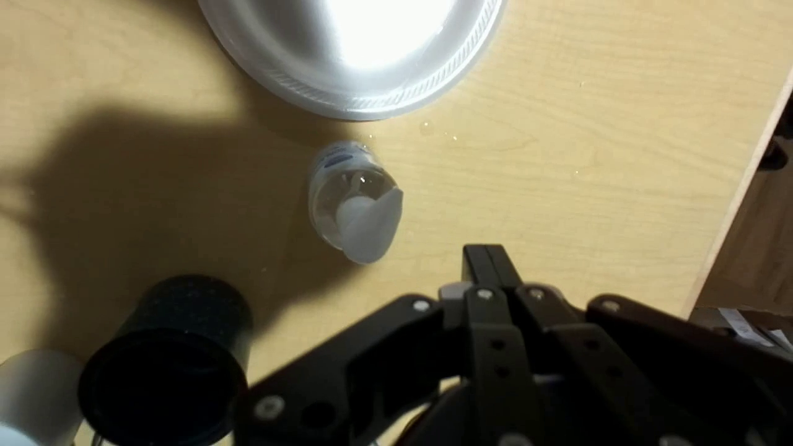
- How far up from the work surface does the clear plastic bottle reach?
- 13.9 cm
